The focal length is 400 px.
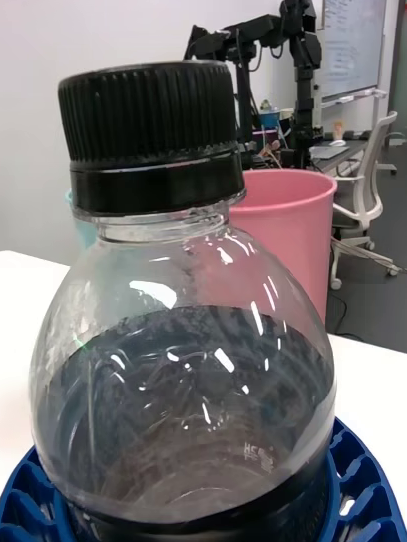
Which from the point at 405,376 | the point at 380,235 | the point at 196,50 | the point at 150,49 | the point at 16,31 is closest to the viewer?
the point at 405,376

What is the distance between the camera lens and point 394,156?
551.1 cm

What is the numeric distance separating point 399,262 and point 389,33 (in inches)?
174.72

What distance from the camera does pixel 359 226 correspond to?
2.237 m

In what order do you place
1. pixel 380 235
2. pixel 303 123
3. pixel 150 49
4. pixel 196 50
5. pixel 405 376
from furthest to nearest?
pixel 380 235 → pixel 150 49 → pixel 196 50 → pixel 303 123 → pixel 405 376

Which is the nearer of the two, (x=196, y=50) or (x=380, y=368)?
(x=380, y=368)

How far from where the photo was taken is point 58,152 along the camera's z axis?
65.61 inches

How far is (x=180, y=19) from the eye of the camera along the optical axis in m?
2.111

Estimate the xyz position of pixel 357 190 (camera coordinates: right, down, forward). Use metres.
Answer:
(0.834, -0.435, 2.162)

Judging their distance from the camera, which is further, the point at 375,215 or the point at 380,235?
the point at 380,235

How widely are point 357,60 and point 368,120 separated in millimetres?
1187

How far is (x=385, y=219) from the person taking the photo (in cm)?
329.0

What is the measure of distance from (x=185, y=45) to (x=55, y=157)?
105.0 centimetres

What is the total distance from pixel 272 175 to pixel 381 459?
1.072 ft

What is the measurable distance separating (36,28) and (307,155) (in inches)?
48.87

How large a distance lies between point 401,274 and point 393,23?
4.805m

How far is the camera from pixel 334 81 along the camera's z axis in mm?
3288

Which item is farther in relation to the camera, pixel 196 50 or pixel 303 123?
pixel 196 50

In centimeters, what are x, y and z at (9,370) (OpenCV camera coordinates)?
(-26.9, 13.8, 52.9)

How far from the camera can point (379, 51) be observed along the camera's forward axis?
164.42 inches

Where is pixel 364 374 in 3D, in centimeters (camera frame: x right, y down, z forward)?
(18.9, 12.2, 45.9)

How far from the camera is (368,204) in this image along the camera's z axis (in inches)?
90.90

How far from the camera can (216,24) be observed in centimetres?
235.9
